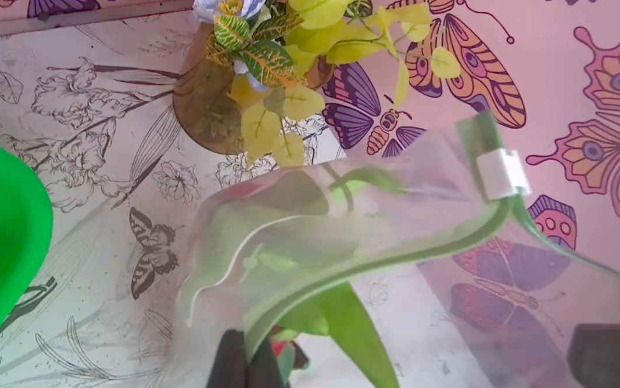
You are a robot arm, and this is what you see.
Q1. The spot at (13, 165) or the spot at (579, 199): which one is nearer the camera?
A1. the spot at (13, 165)

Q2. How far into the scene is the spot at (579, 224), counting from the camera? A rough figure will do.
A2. approx. 0.54 metres

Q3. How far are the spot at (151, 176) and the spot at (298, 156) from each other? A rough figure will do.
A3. approx. 0.20 metres

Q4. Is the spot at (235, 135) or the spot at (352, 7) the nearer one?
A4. the spot at (352, 7)

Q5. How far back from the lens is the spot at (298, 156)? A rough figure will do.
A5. approx. 0.36 metres

